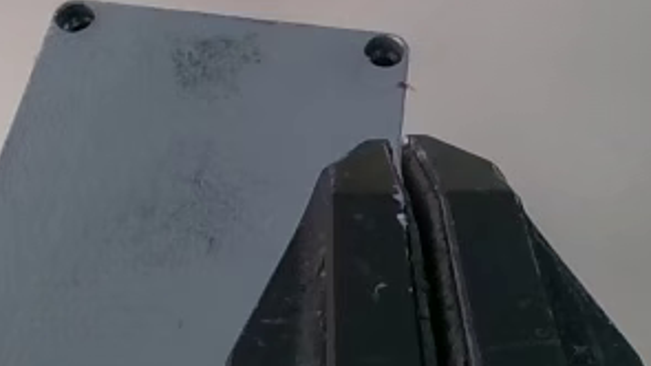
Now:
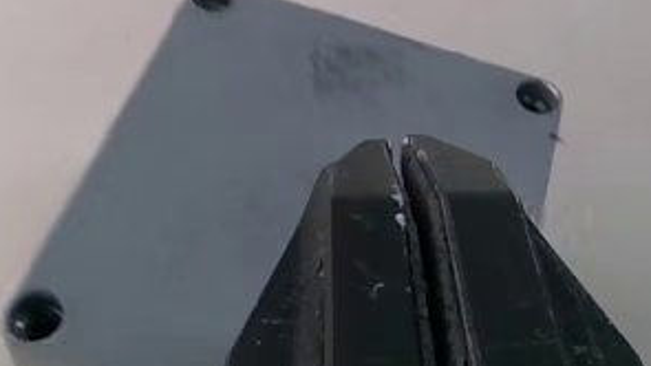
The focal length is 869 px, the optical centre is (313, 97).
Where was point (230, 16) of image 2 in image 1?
[94, 33]
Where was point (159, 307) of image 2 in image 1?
[59, 313]
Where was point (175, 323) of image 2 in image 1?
[74, 324]
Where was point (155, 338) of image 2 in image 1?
[58, 341]
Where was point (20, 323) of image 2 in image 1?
out of view
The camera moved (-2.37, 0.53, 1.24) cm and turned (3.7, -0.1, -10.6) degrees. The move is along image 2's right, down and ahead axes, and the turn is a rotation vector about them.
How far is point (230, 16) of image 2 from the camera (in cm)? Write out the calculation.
Match in image 1: (94, 33)
Lens distortion: small
Corrected for the turn = (94, 33) rotated by (-3.7, 0.1, 10.6) degrees = (107, 50)
Shift in x = 107 - 230 = -123 px
Pixels from centre = 107 - 313 = -206 px
Depth = (focal length * move right - pixels from centre * move ahead) / shift = (869 * (-2.37) - (-206) * 1.24) / (-123) = (-2059.53 - (-255.44)) / (-123) = -1804.09 / (-123) = 14.7 cm
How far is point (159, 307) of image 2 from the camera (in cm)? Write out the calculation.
Match in image 1: (59, 313)
Lens distortion: small
Corrected for the turn = (59, 313) rotated by (-3.7, 0.1, 10.6) degrees = (15, 322)
Shift in x = 15 - 159 = -144 px
Pixels from centre = 15 - 313 = -298 px
Depth = (focal length * move right - pixels from centre * move ahead) / shift = (869 * (-2.37) - (-298) * 1.24) / (-144) = (-2059.53 - (-369.52)) / (-144) = -1690.01 / (-144) = 11.7 cm
